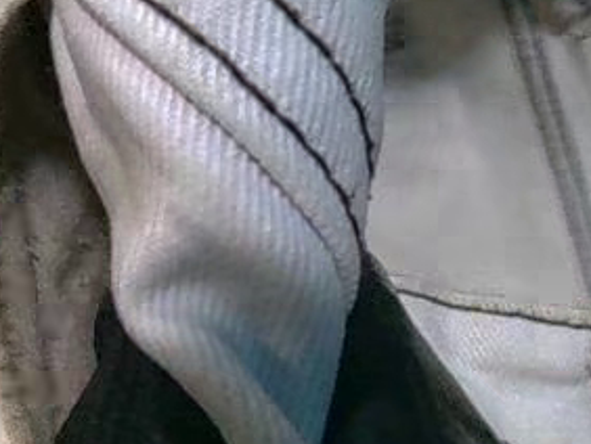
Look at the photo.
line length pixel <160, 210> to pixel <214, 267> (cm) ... 0.6
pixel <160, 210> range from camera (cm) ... 6.0
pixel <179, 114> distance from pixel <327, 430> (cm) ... 2.5
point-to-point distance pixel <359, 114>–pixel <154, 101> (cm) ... 1.5
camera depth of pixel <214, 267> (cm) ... 5.9
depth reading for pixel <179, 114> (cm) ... 5.9
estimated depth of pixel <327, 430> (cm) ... 6.3
